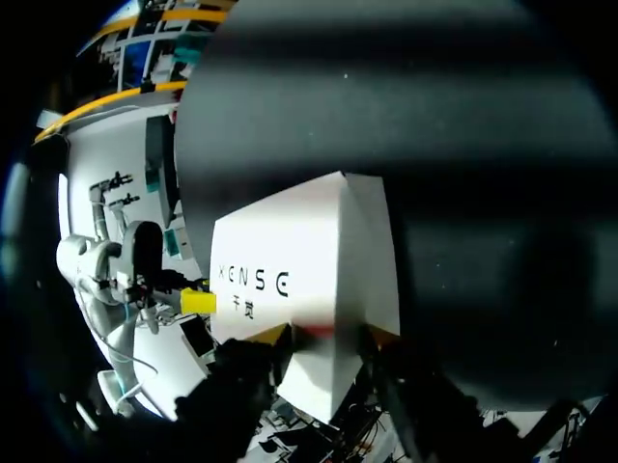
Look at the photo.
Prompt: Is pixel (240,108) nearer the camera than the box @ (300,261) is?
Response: no

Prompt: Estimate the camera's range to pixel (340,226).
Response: I'd estimate 9.4 cm.

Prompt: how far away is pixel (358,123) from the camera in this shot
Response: The depth is 11.8 cm.

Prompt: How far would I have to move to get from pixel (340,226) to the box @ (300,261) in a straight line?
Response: 3.1 cm

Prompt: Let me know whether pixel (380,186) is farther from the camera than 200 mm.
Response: no

